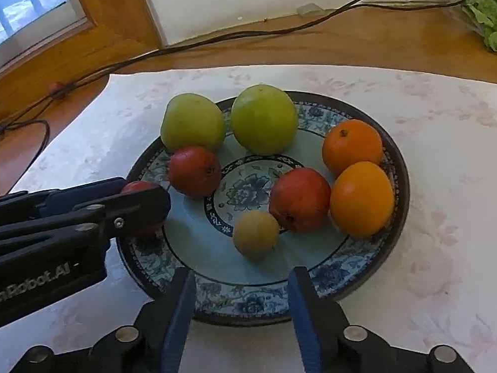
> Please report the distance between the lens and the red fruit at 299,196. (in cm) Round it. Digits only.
15
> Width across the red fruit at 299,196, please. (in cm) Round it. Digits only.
3
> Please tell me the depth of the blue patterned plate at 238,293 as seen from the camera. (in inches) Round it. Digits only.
6
